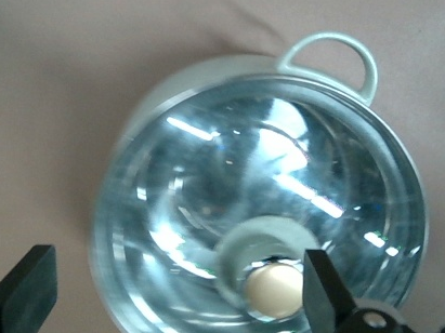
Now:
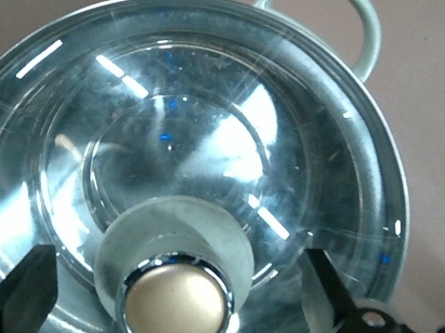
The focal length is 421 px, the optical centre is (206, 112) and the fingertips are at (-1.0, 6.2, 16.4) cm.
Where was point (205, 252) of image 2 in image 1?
[285, 251]
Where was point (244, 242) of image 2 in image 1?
[309, 237]
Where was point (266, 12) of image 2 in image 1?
[289, 72]
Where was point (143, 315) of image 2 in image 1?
[258, 299]
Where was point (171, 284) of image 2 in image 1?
[270, 276]
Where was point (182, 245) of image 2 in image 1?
[270, 250]
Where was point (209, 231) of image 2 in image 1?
[284, 236]
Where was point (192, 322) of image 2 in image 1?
[288, 297]
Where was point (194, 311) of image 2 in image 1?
[287, 290]
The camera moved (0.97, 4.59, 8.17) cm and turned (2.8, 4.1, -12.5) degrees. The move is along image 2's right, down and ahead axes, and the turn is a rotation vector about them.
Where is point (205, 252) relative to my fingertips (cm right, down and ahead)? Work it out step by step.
In image 1: (285, 251)
Lens distortion: small
Corrected for the turn = (285, 251) rotated by (-2.8, -4.1, 12.5) degrees = (221, 284)
Shift in y = 284 - 252 = 32 px
Pixels from centre = 284 - 112 = 172 px
Depth = (focal length * move down - pixels from centre * move ahead) / shift = (421 * 4.59 - 172 * 8.17) / 32 = (1932.39 - 1405.24) / 32 = 527.15 / 32 = 16.5 cm
Right of the camera = (x - centre x) * depth / focal length = (205 - 206) * 16.5 / 421 = 0.0 cm
Down from the camera = (y - centre y) * depth / focal length = (252 - 112) * 16.5 / 421 = 5.5 cm
From the fingertips = (right, down, depth) - fingertips = (0.0, 5.5, 16.5) - (-1.0, 6.2, 16.4) = (1.0, -0.7, 0.1) cm
Would closing now pinch that exact spot? yes
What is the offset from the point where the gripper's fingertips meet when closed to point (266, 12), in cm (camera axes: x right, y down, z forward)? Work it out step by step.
In image 1: (289, 72)
Lens distortion: small
Corrected for the turn = (289, 72) rotated by (-2.8, -4.1, 12.5) degrees = (262, 108)
Shift in y = 108 - 12 = 96 px
Pixels from centre = 108 - 112 = -4 px
Depth = (focal length * move down - pixels from centre * move ahead) / shift = (421 * 4.59 - (-4) * 8.17) / 96 = (1932.39 - (-32.68)) / 96 = 1965.07 / 96 = 20.5 cm
Right of the camera = (x - centre x) * depth / focal length = (266 - 206) * 20.5 / 421 = 2.9 cm
Down from the camera = (y - centre y) * depth / focal length = (12 - 112) * 20.5 / 421 = -4.9 cm
From the fingertips = (right, down, depth) - fingertips = (2.9, -4.9, 20.5) - (-1.0, 6.2, 16.4) = (3.9, -11.1, 4.1) cm
Would closing now pinch that exact spot? no
